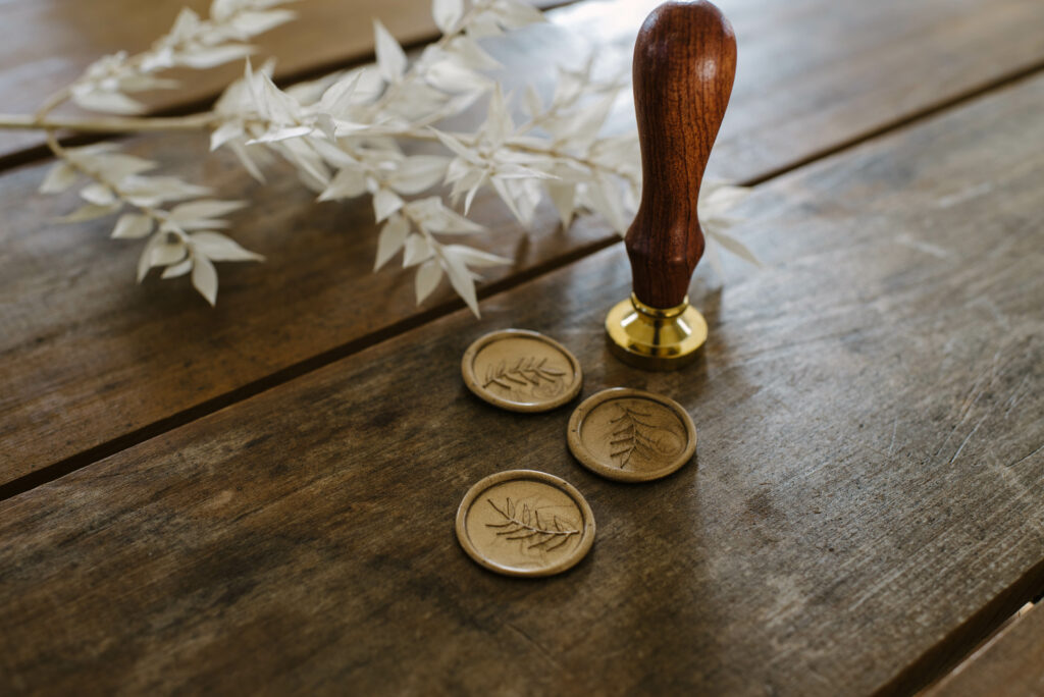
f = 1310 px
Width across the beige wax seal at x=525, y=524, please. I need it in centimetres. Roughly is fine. 3 cm
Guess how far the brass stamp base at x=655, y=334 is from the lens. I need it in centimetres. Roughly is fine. 33 cm
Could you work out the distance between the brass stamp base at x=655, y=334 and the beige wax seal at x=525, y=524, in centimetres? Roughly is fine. 7 cm
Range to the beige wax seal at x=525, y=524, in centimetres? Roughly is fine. 28 cm
